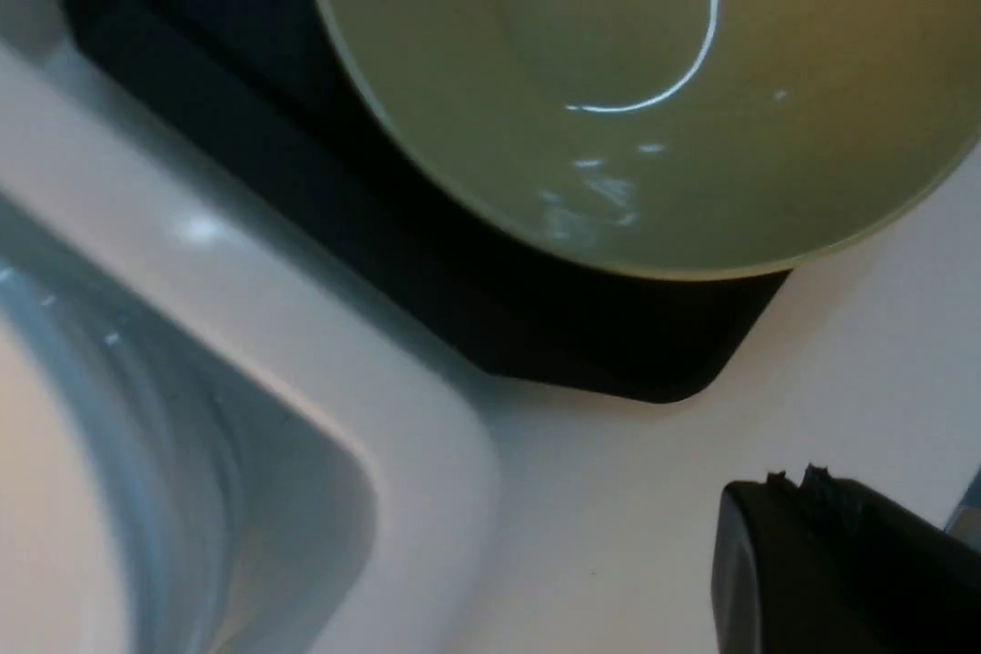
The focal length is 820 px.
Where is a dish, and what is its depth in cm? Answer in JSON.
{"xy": [688, 139], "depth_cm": 29.6}
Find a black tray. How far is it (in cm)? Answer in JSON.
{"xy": [228, 62], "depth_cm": 29.2}
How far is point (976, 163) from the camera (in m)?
0.336
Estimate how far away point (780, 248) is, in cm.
23.8
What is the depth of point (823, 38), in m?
0.290
